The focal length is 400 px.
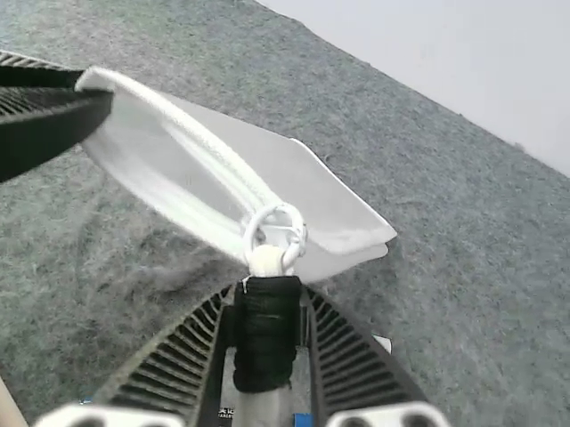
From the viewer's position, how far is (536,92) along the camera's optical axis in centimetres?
43.4

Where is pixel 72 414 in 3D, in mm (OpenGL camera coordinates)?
(-39, -35, -70)

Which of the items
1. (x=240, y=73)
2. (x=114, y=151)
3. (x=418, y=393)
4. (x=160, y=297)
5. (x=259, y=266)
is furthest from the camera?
(x=240, y=73)

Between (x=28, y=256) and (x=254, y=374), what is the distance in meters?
0.22

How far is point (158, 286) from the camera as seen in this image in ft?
0.87

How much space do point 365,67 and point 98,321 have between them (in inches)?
16.54

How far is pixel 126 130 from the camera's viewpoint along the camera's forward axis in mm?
167

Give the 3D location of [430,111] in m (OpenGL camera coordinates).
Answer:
(0.165, 0.123, -0.484)

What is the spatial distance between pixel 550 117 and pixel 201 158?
437mm

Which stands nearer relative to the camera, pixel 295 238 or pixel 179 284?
pixel 295 238

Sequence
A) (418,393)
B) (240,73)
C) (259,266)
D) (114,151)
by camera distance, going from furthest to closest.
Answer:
(240,73) → (114,151) → (259,266) → (418,393)

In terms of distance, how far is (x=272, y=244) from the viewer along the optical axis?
0.14 metres

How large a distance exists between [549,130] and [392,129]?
0.18 metres

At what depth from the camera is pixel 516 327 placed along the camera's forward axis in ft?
1.06

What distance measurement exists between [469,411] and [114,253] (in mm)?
264

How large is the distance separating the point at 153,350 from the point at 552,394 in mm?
317

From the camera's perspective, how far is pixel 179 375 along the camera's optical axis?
0.09m

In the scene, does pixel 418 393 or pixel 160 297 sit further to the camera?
pixel 160 297

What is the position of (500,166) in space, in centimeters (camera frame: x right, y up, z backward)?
(22.9, 5.2, -44.7)

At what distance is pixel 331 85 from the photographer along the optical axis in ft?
1.53

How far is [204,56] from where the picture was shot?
1.474 feet

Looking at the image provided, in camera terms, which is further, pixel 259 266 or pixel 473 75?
pixel 473 75

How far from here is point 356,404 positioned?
0.08 m
